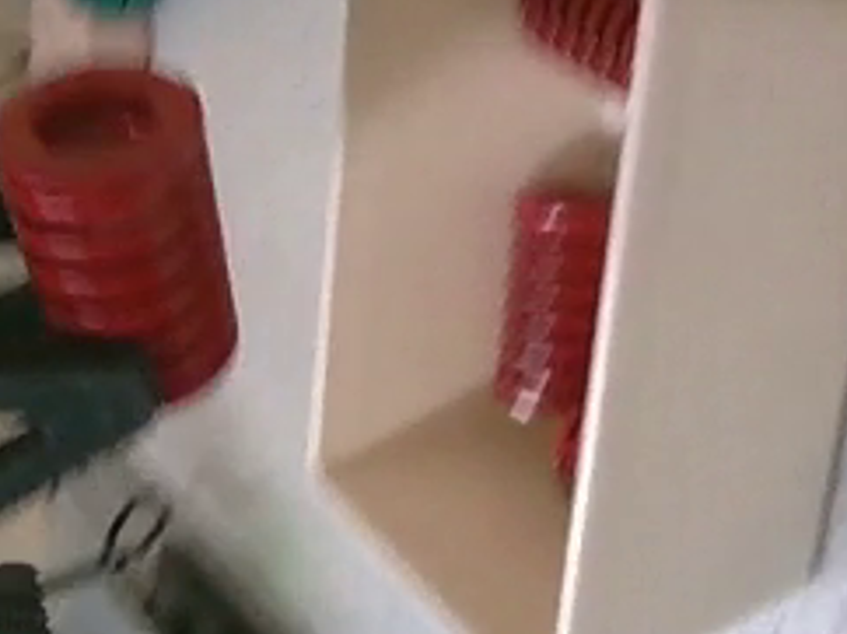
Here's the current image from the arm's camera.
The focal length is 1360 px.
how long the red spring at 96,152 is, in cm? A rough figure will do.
4 centimeters.
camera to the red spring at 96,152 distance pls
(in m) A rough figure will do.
0.18 meters.
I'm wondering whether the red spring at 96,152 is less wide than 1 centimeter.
No.
